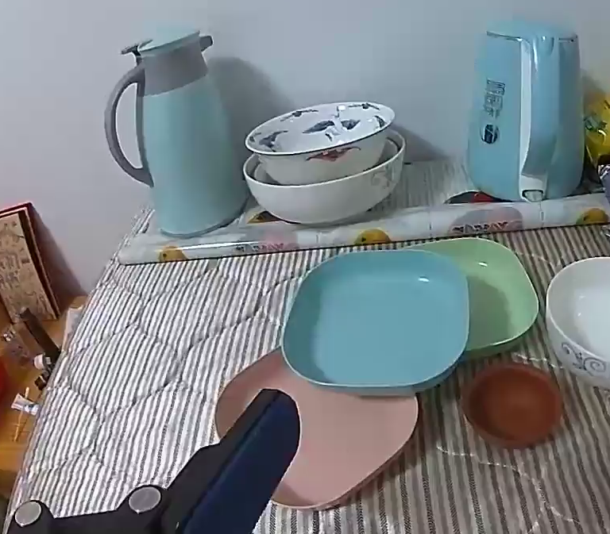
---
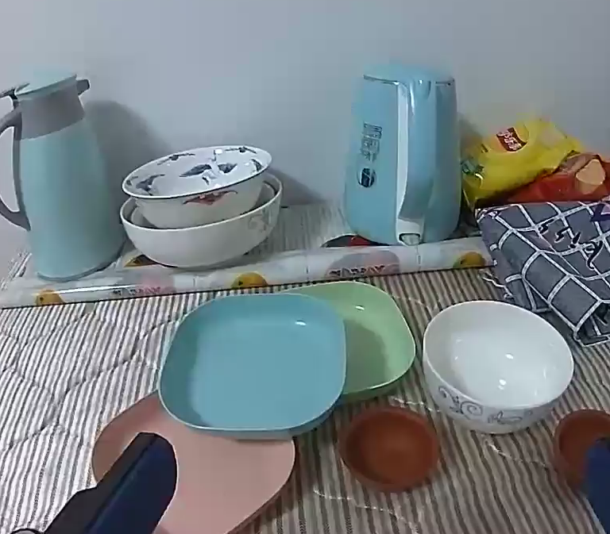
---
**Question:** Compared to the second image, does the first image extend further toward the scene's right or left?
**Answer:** left

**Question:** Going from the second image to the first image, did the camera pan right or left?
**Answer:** left

